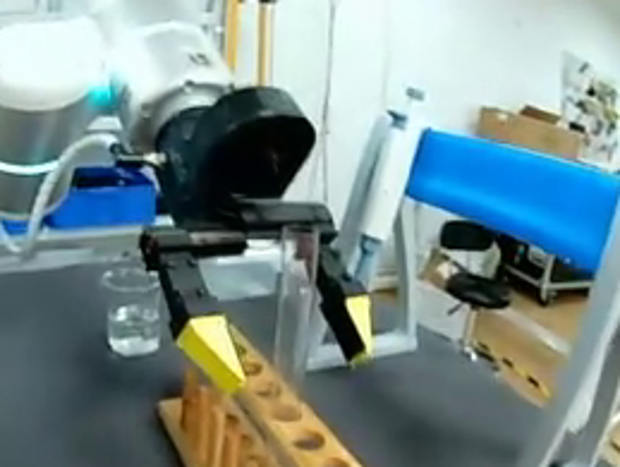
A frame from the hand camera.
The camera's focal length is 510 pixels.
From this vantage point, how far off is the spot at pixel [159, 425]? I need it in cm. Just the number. 41.1
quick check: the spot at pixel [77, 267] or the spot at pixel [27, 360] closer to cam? spot at pixel [27, 360]
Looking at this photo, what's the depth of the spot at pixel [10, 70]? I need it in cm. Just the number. 31.1
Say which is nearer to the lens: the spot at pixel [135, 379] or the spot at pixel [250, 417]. spot at pixel [250, 417]
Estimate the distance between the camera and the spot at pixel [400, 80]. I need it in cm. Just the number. 307.4
